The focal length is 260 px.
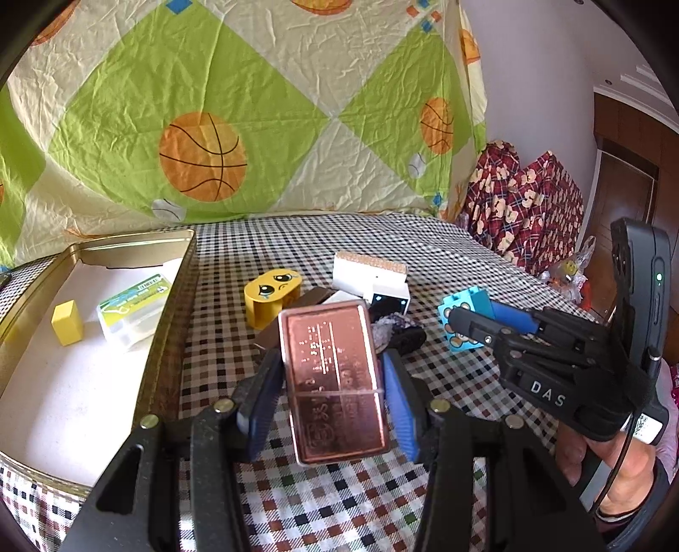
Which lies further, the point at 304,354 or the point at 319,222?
the point at 319,222

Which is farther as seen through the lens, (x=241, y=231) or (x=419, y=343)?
(x=241, y=231)

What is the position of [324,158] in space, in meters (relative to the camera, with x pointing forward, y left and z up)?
(0.453, 0.014, 0.252)

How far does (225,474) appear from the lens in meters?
0.048

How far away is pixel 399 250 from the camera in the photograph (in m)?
0.421

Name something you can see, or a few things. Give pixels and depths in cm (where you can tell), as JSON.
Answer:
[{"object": "copper-coloured flat case", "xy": [335, 378], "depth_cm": 10.6}, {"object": "yellow block", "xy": [67, 323]}, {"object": "star-printed cube", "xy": [388, 299], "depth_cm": 21.2}, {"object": "yellow face brick", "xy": [272, 297], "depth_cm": 20.7}, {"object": "green label", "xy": [134, 308], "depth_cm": 16.3}, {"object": "gold tin", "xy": [170, 306], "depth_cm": 15.3}]

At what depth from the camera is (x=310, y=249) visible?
37.9 centimetres

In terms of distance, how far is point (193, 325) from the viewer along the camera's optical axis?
207 mm

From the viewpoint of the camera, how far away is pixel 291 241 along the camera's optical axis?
39.5cm

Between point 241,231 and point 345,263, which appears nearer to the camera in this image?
point 345,263

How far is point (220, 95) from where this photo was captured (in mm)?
299

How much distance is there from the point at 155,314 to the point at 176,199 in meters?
0.281

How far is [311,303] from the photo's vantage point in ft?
0.727

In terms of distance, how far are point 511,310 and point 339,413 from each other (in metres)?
0.148

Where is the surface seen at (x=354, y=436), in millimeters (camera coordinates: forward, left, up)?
(97, -9, -62)

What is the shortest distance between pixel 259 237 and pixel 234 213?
95 millimetres

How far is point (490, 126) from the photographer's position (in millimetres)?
619

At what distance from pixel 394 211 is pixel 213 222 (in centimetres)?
41.2
